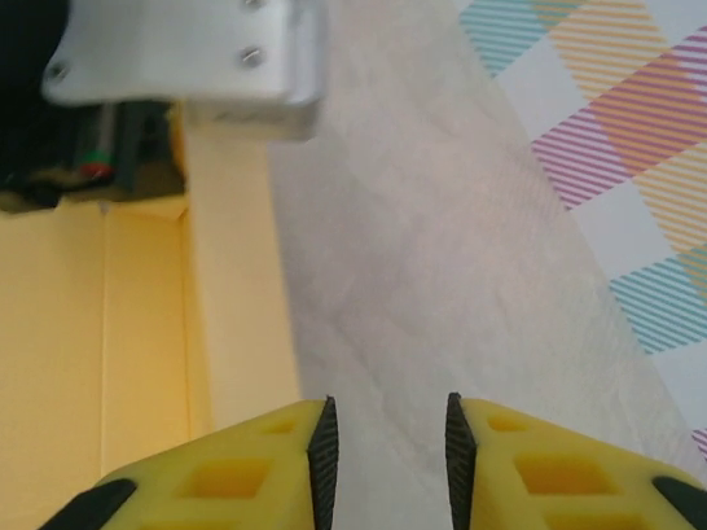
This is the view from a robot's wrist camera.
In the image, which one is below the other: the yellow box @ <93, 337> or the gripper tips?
In the image, the gripper tips are below the yellow box @ <93, 337>.
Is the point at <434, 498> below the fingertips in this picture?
Yes.
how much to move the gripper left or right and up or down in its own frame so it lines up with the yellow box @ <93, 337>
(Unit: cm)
You'd move 13.9 cm to the left and 7.6 cm down.
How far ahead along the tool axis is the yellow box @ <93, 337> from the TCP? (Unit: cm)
12.3 cm along the approach axis.
